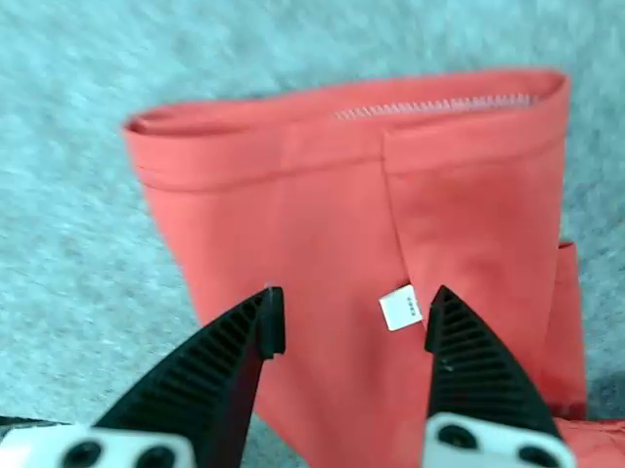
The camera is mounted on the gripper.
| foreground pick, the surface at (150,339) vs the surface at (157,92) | The surface at (157,92) |
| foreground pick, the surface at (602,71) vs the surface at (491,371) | The surface at (491,371) |
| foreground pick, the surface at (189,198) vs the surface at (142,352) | The surface at (189,198) |
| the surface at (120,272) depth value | 197 millimeters |
